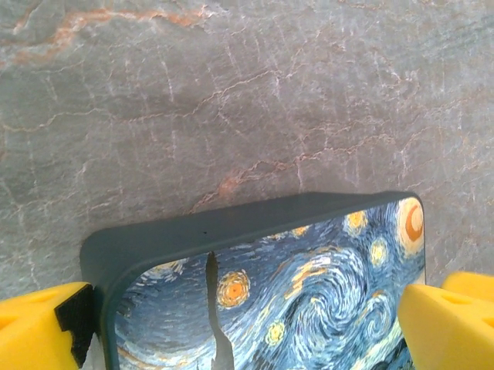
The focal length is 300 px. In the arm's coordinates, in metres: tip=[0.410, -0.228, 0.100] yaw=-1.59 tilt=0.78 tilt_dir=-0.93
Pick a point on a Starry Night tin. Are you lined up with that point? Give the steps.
Starry Night tin: at (289, 283)
Going straight down, the gripper lands at: (233, 291)
Offset right in the image ≈ 0.026 m
Offset up in the image ≈ -0.003 m
Image right, in the arm's axes = (cos(yaw), sin(yaw)) = (cos(-1.59), sin(-1.59)) = (-0.019, -1.000)
Image up, in the arm's axes = (-sin(yaw), cos(yaw)) = (1.000, -0.019)
Move = offset right × image right + offset up × image up = 0.026 × (-0.019, -1.000) + (-0.003) × (1.000, -0.019) = (-0.003, -0.026) m
New position = tip + move = (0.410, -0.228) + (-0.003, -0.026) = (0.407, -0.254) m
Distance to move = √((-0.003)² + (-0.026)²) = 0.026 m
Lined up (within 0.02 m)? 0.026 ≥ 0.02, so no
